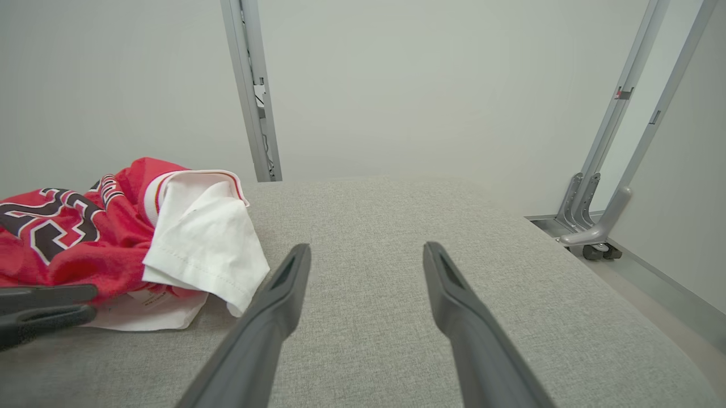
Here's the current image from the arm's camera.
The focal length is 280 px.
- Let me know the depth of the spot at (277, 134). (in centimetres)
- 72.2 cm.
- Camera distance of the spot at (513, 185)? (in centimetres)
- 90.2 cm.
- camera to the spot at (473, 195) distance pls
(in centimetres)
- 45.8 cm.
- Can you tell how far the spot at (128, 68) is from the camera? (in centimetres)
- 58.6 cm.
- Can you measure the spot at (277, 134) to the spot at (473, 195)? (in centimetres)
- 52.0 cm.
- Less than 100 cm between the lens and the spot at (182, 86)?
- Yes.
